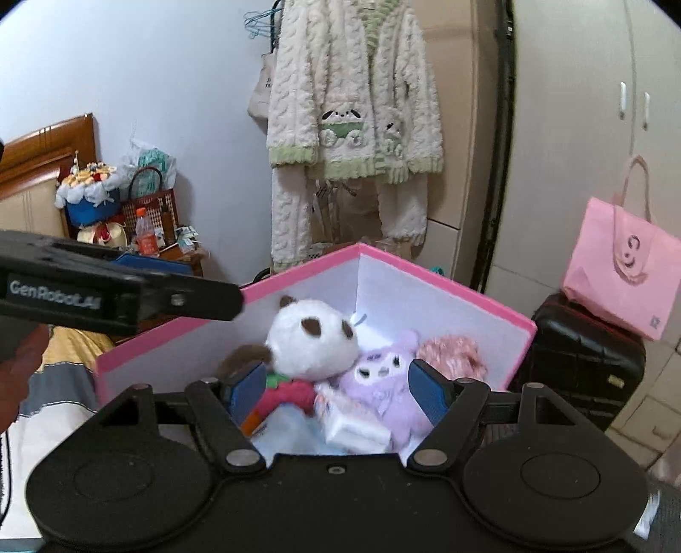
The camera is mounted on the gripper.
range the suitcase seen at (583, 353) to the purple plush seen at (385, 377) - 62 centimetres
spatial distance point (151, 224) to the white pack seen at (356, 428) - 94 centimetres
which nearer the white pack seen at (356, 428) or the purple plush seen at (385, 377) - the white pack
the white plush seen at (313, 340) ↔ point (366, 157) distance - 68 centimetres
distance point (281, 483) to the pink box seen at (170, 336) - 21 centimetres
